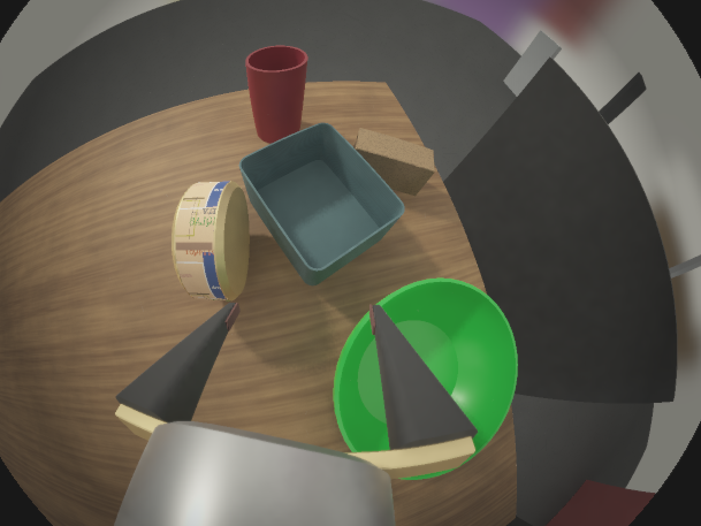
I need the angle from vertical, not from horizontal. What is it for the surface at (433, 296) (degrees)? 23 deg.
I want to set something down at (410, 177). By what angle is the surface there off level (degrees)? 90 deg.
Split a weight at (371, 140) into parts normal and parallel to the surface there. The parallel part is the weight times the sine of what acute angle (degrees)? 0 deg.
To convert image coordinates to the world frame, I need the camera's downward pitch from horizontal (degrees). 71 deg.
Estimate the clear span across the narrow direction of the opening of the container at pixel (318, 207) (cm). 8.6 cm.
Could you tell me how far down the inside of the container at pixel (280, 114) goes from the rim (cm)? 9.3 cm.
